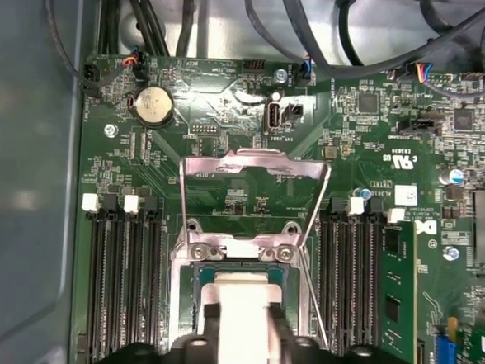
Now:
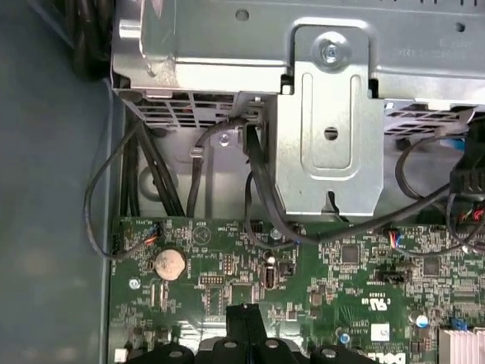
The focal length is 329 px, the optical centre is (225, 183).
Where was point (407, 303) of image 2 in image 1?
[437, 161]
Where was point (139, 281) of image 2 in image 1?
[117, 127]
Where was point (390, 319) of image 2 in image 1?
[417, 179]
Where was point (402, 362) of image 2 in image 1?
[433, 232]
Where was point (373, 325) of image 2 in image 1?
[397, 187]
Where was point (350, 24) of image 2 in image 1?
out of view
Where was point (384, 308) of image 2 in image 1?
[410, 166]
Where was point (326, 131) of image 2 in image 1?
out of view
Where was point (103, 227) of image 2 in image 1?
[74, 53]
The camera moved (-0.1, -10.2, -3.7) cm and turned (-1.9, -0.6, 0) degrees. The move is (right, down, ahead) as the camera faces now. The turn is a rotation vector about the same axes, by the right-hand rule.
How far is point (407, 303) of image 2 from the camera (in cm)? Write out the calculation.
Match in image 1: (437, 161)
Lens distortion: small
Without the rotation = (437, 161) rotated by (1.9, 0.6, 0) degrees = (443, 150)
Shift in y = 150 − 303 = -153 px
Pixels from centre = 150 − 183 = -33 px
Depth = (focal length × move down − pixels from centre × move ahead) / shift = (329 × (-10.2) − (-33) × (-3.7)) / (-153) = (-3355.8 − 122.1) / (-153) = -3477.9 / (-153) = 22.7 cm
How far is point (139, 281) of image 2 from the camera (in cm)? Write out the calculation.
Match in image 1: (117, 127)
Lens distortion: small
Without the rotation = (117, 127) rotated by (1.9, 0.6, 0) degrees = (120, 116)
Shift in y = 116 − 281 = -165 px
Pixels from centre = 116 − 183 = -67 px
Depth = (focal length × move down − pixels from centre × move ahead) / shift = (329 × (-10.2) − (-67) × (-3.7)) / (-165) = (-3355.8 − 247.9) / (-165) = -3603.7 / (-165) = 21.8 cm
